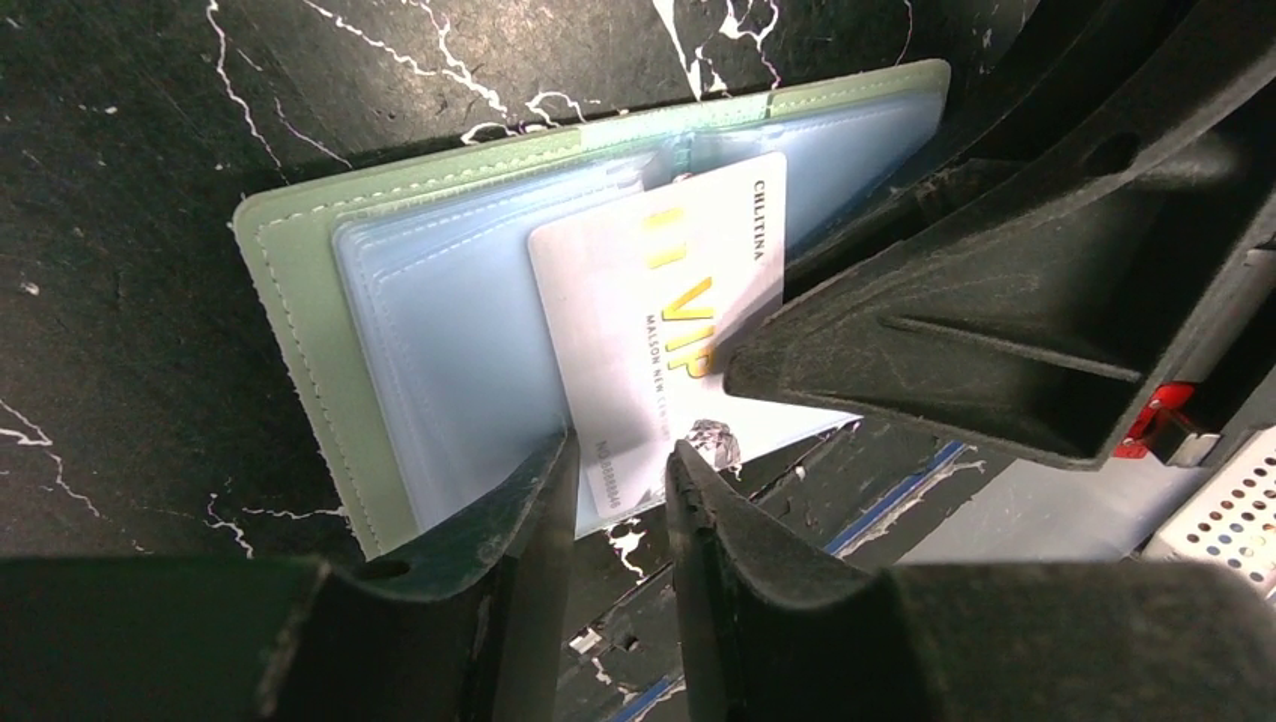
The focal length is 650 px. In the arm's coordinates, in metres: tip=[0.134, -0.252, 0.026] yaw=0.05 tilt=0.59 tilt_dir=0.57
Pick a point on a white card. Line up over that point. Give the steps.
White card: pixel (658, 266)
Spot straight below the gripper: (608, 435)
Error right in the picture ≈ 0.012 m
Error up in the picture ≈ 0.040 m
Picture right, in the arm's axes = (cos(yaw), sin(yaw)) = (cos(0.05), sin(0.05)) = (0.999, 0.050)
Picture up, in the arm's axes = (-sin(yaw), cos(yaw)) = (-0.050, 0.999)
Move = error right × picture right + error up × picture up = 0.012 × (0.999, 0.050) + 0.040 × (-0.050, 0.999) = (0.010, 0.041) m
New position = tip + move = (0.134, -0.252) + (0.010, 0.041) = (0.144, -0.211) m
Length of the move = √(0.010² + 0.041²) = 0.042 m
Lined up before moving (within 0.02 m)? 0.042 ≥ 0.02, so no
